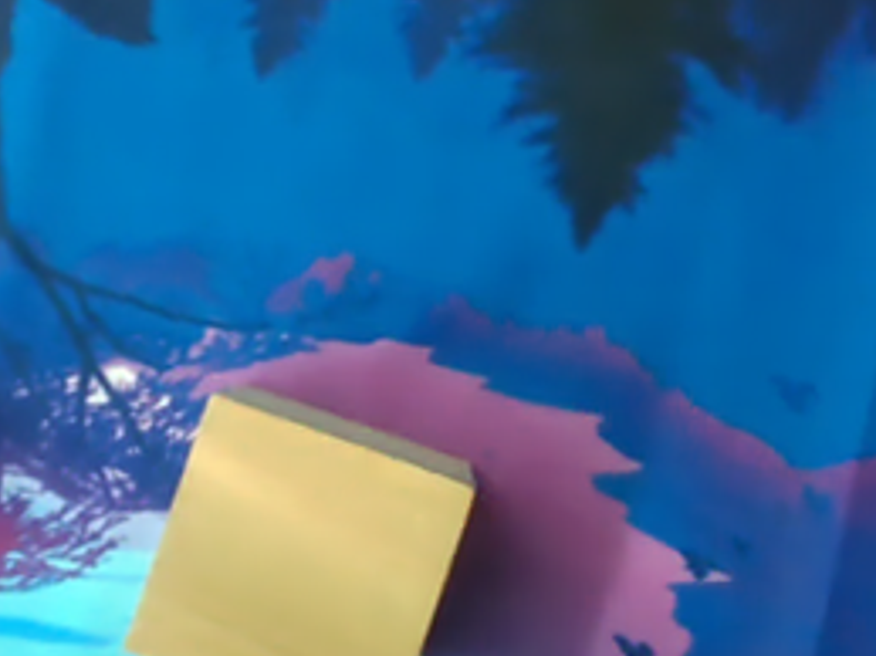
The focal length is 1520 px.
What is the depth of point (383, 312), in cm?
37.7
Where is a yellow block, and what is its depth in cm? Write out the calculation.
Location: (323, 508)
Endpoints: (172, 516), (434, 607)
Size in the image = sqrt((434 - 172)^2 + (607 - 516)^2) = 277 px
True size: about 5.8 cm
Depth = focal length * true size / size in the image = 1520 * 5.8 / 277 = 31.8 cm
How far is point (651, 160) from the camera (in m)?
0.373
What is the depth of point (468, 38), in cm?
37.6
